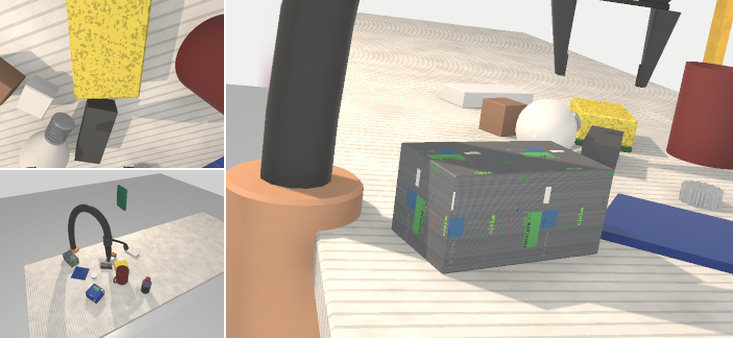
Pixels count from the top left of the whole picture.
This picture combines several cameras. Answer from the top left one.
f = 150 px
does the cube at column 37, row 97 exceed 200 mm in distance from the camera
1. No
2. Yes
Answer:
1.
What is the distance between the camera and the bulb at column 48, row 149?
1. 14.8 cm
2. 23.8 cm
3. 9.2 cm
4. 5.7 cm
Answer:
1.
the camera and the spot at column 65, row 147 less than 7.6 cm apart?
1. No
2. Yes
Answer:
1.
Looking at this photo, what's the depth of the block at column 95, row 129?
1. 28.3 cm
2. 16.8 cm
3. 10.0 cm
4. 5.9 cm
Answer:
2.
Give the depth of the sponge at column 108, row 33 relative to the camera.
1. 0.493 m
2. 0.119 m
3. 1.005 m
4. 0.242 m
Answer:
2.
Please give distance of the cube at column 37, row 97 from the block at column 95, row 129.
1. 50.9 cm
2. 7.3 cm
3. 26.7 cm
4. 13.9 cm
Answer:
2.
